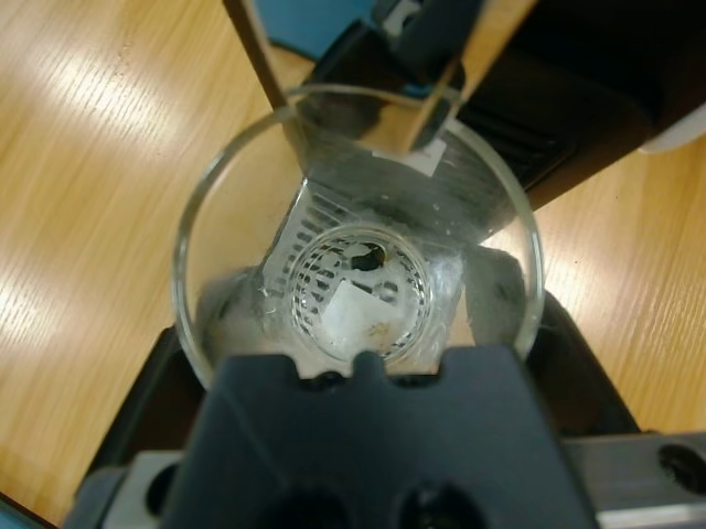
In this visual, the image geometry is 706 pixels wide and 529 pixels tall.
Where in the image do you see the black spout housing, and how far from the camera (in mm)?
(441,33), 54 mm

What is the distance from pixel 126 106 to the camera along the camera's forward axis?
184 mm

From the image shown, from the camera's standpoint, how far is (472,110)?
7.0 centimetres

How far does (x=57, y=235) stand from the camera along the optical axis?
0.173 meters

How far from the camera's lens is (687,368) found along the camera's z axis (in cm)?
16.7

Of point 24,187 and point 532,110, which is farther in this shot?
point 24,187

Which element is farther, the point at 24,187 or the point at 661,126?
the point at 24,187

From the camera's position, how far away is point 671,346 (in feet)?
0.554

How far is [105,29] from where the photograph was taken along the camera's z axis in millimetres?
191

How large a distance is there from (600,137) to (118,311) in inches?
8.09

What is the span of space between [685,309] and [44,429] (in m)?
0.339

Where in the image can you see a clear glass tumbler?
[359, 236]

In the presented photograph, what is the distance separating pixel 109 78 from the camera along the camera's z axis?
0.186 metres

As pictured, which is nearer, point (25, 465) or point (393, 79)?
point (393, 79)

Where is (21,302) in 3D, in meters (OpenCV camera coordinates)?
(-0.179, 0.009, 0.168)

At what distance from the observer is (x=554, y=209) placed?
178mm

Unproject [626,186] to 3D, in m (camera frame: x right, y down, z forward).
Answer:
(0.148, -0.055, 0.181)

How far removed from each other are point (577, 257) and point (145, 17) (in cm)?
28.8

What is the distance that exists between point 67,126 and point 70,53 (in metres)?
0.050
